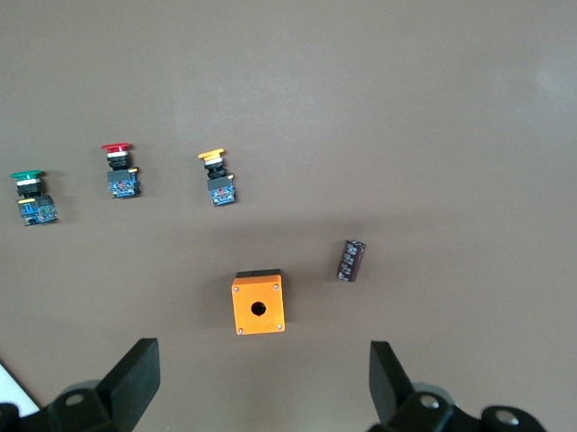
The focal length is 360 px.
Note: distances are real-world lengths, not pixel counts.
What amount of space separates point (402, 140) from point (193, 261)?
377 mm

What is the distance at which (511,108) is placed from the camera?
540 mm

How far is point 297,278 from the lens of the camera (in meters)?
0.582

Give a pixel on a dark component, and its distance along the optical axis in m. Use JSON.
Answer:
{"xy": [352, 260], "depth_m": 0.550}

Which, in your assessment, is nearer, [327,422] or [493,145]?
[493,145]

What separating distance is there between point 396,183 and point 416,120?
98mm

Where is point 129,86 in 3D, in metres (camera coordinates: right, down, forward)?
(-0.233, -0.189, 0.525)

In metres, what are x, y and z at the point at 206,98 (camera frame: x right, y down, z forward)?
(-0.121, -0.173, 0.530)

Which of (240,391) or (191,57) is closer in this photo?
(191,57)

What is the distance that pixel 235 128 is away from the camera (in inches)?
21.20

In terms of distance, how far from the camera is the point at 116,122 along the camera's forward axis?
53.4 centimetres

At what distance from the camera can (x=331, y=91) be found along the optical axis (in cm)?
53.1

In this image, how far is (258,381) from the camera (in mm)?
613

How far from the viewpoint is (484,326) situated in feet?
1.978

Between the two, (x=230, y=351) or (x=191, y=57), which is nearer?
(x=191, y=57)

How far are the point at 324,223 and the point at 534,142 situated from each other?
35.1cm

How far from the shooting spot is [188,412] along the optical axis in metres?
0.622

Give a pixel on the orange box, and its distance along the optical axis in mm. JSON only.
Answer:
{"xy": [259, 302], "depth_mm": 534}

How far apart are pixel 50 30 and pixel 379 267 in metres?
0.602
